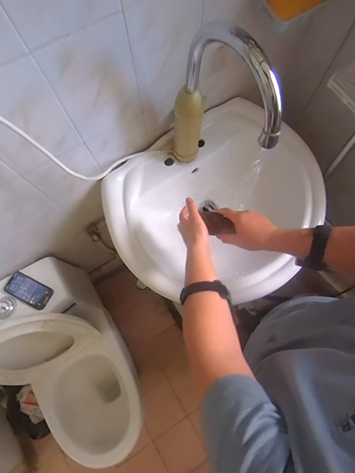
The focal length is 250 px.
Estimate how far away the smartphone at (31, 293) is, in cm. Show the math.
Opposite edges: (8, 280), (48, 301)
Real size across the view ≈ 14.3 cm
Size in the image = √((48 - 8)² + (301 - 280)²) = 45 px
Depth = focal length · real size / size in the image = 250 · 14.3 / 45 = 79.4 cm
